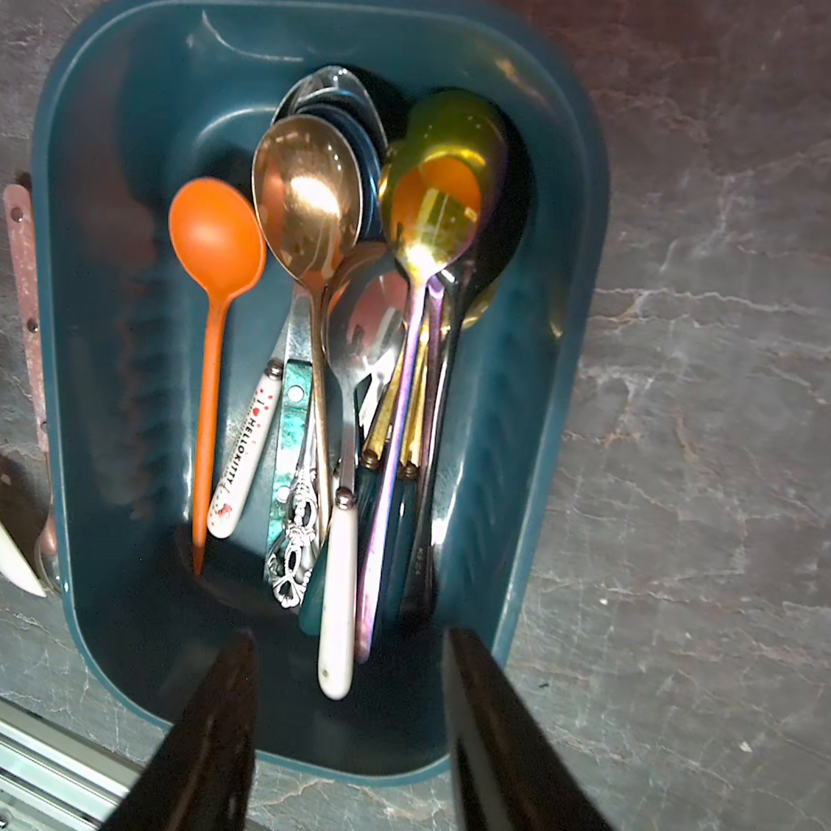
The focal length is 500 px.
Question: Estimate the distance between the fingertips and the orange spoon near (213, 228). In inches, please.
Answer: approximately 6.0 in

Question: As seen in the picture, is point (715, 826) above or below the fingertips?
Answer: below

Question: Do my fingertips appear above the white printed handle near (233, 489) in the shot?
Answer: no

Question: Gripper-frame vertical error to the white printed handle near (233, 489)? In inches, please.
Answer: down 2.2 in

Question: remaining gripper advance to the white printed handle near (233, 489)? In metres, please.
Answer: approximately 0.119 m

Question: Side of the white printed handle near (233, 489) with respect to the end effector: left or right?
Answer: left

